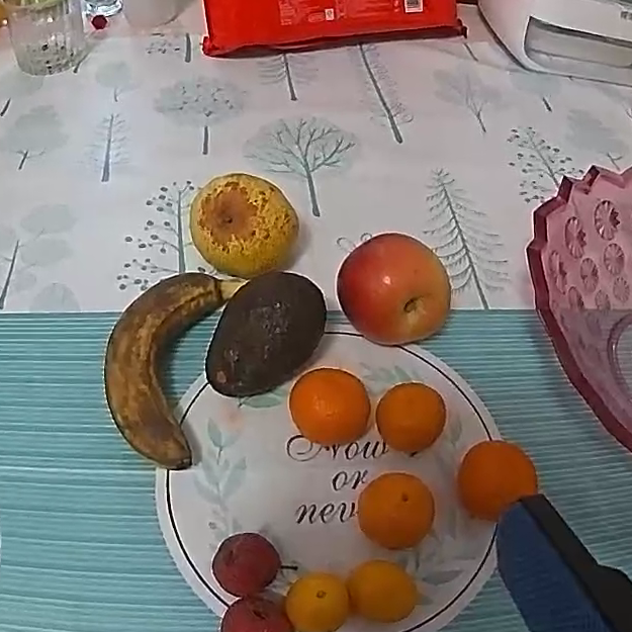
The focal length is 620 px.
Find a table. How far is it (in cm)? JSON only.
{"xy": [1, 208], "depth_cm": 46.9}
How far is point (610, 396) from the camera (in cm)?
33.1
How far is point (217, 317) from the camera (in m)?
0.406
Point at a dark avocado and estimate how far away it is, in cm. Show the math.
Position in the image: (266, 335)
Opposite edges: (240, 399), (295, 273)
Apparent span = sqrt((295 - 240)^2 + (399 - 273)^2) = 137 px
Physical span ≈ 8.0 cm
Depth = focal length * physical span / apparent span = 620 * 8.0 / 137 = 36.2 cm
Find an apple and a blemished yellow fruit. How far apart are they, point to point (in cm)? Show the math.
Apple: pixel (394, 289), depth ≈ 35.6 cm
Blemished yellow fruit: pixel (244, 226), depth ≈ 38.7 cm
Gap in the image plane ≈ 9.7 cm
Depth gap = 38.7 - 35.6 = 3.1 cm
Total distance = sqrt(gap in the image plane^2 + depth gap^2) = sqrt(9.7^2 + 3.1^2) = 10.2 cm
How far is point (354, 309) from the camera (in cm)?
36.9
